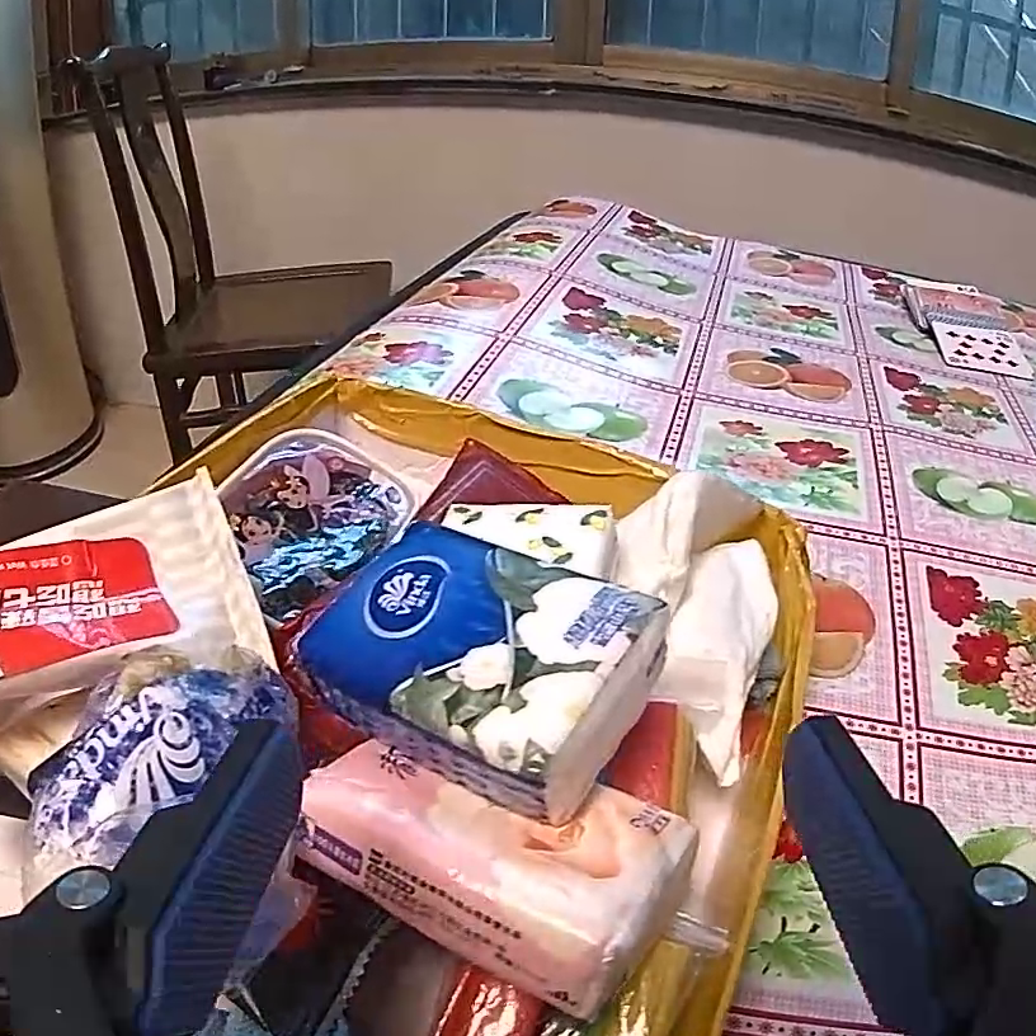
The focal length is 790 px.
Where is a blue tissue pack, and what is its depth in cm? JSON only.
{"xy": [504, 670], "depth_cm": 16.2}
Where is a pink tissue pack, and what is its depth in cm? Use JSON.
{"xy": [554, 910], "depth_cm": 13.3}
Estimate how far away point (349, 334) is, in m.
0.533
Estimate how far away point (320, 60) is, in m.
1.492
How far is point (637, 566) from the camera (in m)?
0.244
